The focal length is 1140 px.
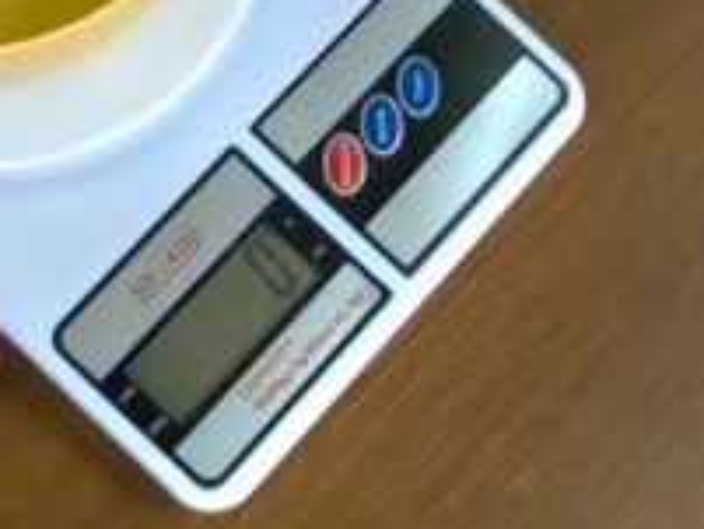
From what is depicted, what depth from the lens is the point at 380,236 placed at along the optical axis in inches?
11.56

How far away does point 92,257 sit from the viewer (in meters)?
0.28

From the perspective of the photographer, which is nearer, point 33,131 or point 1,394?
point 33,131

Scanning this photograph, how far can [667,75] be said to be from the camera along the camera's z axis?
1.076ft

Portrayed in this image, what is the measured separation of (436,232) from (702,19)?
0.349ft

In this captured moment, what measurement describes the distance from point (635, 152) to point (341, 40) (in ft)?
0.29

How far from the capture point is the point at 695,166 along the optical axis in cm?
32.3

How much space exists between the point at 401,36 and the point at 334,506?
123mm

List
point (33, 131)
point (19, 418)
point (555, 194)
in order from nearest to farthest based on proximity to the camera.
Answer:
point (33, 131), point (19, 418), point (555, 194)

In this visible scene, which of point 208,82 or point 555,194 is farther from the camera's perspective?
point 555,194

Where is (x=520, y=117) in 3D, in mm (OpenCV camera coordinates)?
(44, -39, 304)

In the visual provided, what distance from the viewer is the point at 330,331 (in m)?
0.29

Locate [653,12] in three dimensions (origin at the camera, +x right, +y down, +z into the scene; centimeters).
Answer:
(8.5, -7.2, 33.2)

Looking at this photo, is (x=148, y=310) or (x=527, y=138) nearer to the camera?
(x=148, y=310)

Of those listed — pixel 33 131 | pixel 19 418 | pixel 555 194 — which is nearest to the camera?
pixel 33 131

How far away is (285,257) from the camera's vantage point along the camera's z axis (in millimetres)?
288

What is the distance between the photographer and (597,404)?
0.31m

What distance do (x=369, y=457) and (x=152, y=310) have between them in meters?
0.07

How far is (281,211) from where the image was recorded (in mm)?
290

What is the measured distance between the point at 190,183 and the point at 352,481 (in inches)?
3.43

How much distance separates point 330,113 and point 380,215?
1.15 inches

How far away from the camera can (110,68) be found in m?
0.27

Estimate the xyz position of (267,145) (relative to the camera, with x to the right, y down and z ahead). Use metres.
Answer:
(-0.022, -0.031, 0.292)
